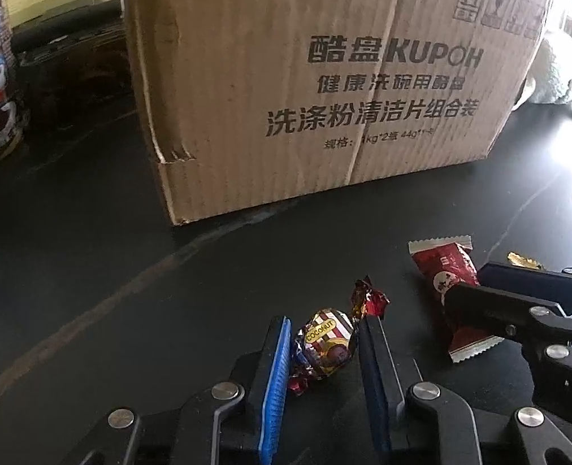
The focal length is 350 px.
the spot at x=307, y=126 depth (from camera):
157 mm
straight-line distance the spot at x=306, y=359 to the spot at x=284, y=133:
98 mm
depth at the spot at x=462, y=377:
138 mm
